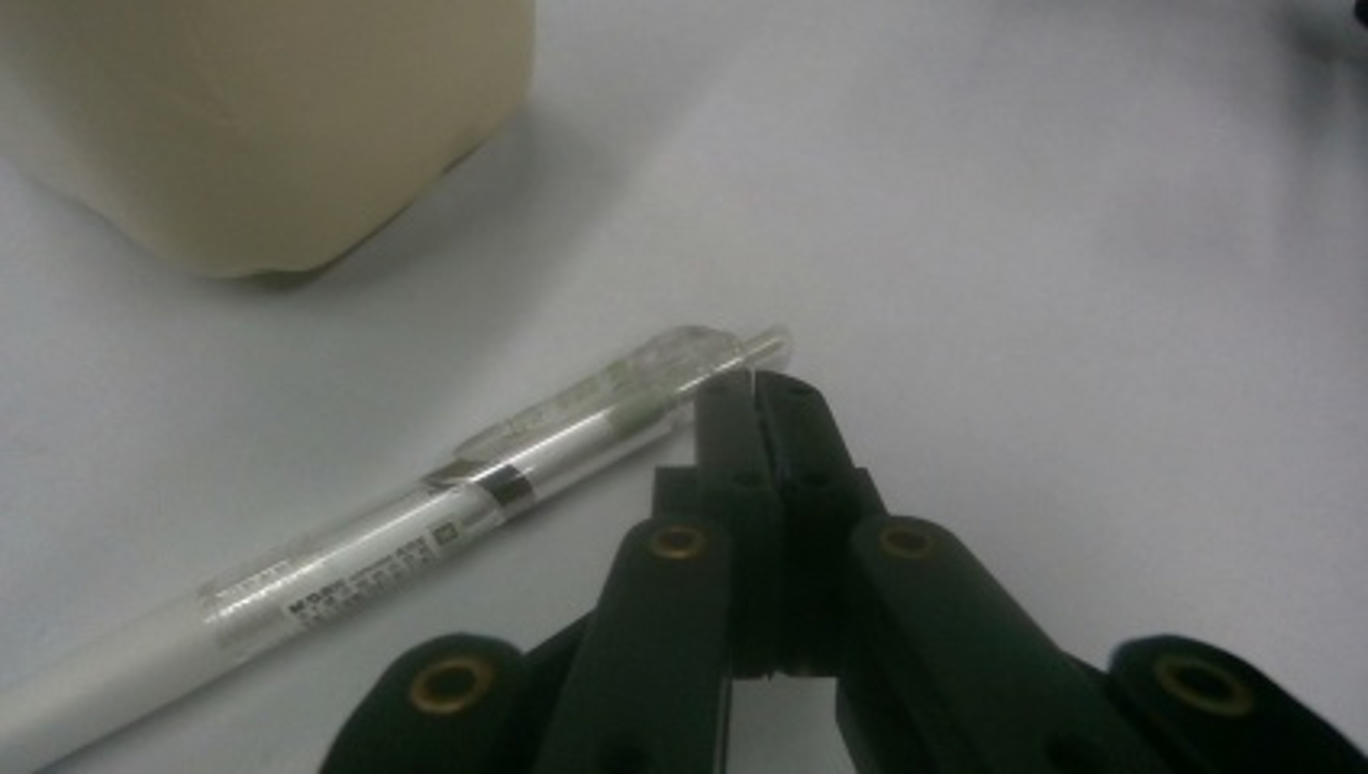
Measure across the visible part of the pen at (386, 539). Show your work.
Real size: about 1.1 cm
Edge pixels: (370, 510), (406, 575)
Size in the image = sqrt((406 - 370)^2 + (575 - 510)^2) = 74 px
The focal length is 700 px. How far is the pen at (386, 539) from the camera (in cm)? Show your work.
Depth = focal length * real size / size in the image = 700 * 1.1 / 74 = 10.4 cm
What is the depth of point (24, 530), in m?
0.098
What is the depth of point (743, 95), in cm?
17.0
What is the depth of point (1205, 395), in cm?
15.1
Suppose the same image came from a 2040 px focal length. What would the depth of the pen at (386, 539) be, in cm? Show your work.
Depth = focal length * real size / size in the image = 2040 * 1.1 / 74 = 30.3 cm
